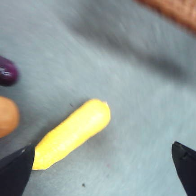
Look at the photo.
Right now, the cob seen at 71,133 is 14.7 centimetres from the gripper tips.
